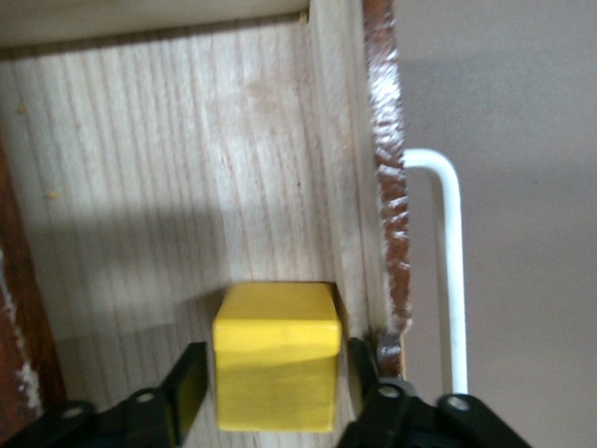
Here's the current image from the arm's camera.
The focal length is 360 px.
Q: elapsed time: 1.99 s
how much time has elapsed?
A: 1.99 seconds have elapsed.
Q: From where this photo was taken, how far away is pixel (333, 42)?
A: 5.3in
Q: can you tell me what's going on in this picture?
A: a black gripper is positioned around a yellow block inside an open wooden drawer with a white handle on its front.
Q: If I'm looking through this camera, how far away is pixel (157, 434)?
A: 3.5in
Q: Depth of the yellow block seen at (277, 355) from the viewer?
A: 5.5in
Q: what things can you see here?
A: yellow block, wooden drawer, white handle, black gripper fingers
